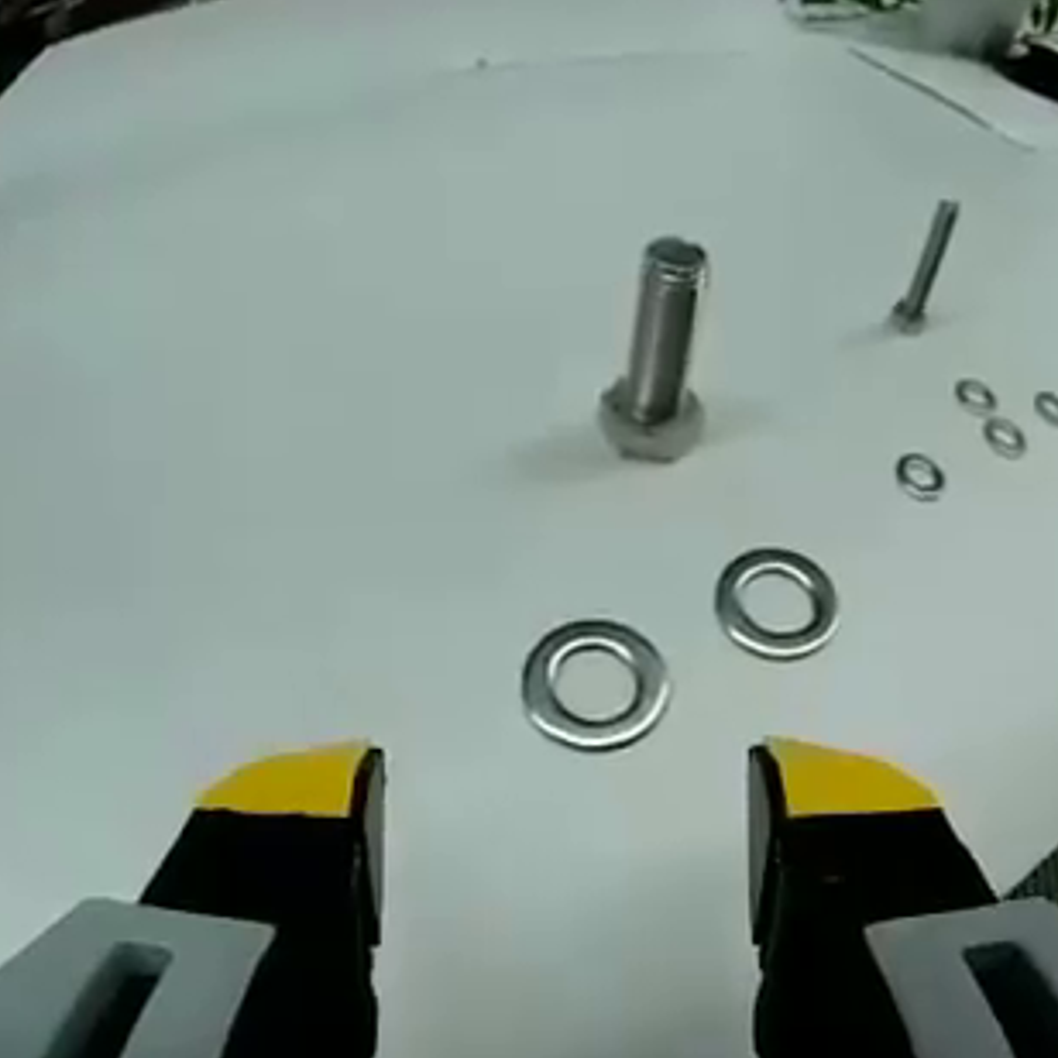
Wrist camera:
The washer located at (x=575, y=640) lies at roughly 0.19 meters from the camera.
The breadth of the washer located at (x=575, y=640) is about 0.04 meters.
